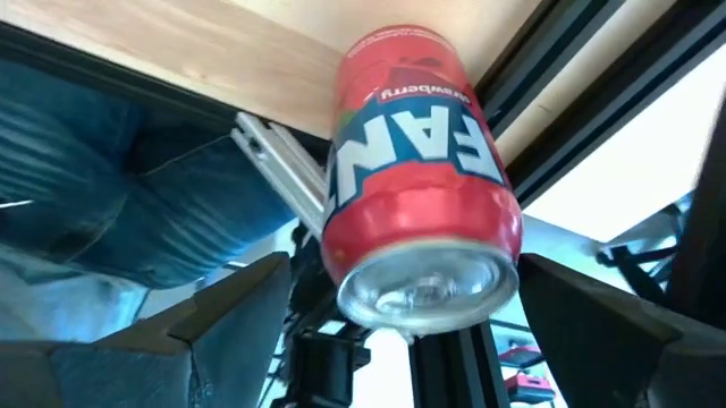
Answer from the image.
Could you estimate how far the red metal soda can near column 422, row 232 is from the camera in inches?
Maybe 3.9 in.
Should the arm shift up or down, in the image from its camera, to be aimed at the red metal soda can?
The answer is up.
